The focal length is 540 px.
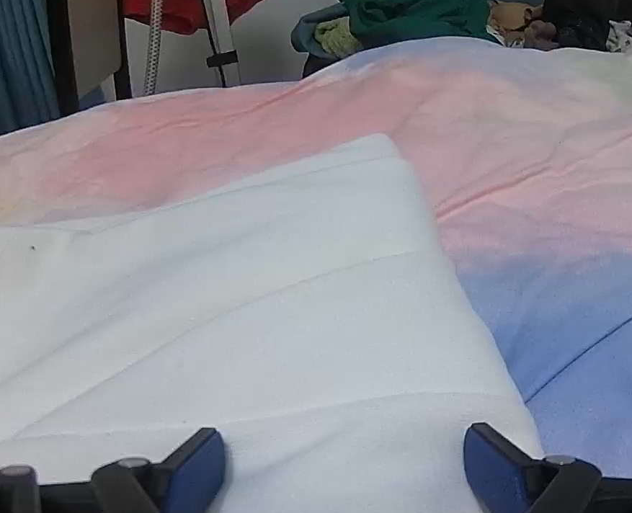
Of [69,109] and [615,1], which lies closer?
[69,109]

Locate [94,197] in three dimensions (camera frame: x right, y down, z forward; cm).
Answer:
(-17.9, -5.1, 41.2)

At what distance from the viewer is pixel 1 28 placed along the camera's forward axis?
60.49 inches

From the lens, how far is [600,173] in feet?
1.23

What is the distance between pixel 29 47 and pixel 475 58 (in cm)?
166.3

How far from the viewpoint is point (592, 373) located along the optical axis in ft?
0.71

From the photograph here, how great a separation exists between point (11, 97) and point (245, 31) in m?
0.88

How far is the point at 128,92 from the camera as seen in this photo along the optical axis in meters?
1.32

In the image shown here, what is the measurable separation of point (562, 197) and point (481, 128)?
0.352 feet

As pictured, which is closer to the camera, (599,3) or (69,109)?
(69,109)

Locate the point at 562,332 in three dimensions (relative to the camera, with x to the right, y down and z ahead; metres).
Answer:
(0.119, 0.035, 0.240)

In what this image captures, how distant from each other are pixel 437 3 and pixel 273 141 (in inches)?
41.67

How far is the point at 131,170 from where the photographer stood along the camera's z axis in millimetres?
443

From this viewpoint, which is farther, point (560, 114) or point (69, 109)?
point (69, 109)

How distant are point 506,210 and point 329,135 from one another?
17.6 cm

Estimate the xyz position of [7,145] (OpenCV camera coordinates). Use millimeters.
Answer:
(-348, -133, 530)

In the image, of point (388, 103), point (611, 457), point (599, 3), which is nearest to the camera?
point (611, 457)

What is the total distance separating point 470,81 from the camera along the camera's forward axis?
48.4 centimetres

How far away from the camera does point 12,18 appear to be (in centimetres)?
152.6

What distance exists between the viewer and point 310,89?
543 mm

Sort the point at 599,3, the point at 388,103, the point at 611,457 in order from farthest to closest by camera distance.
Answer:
the point at 599,3 → the point at 388,103 → the point at 611,457

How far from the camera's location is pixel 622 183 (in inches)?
14.27

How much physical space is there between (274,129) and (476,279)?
0.26 m
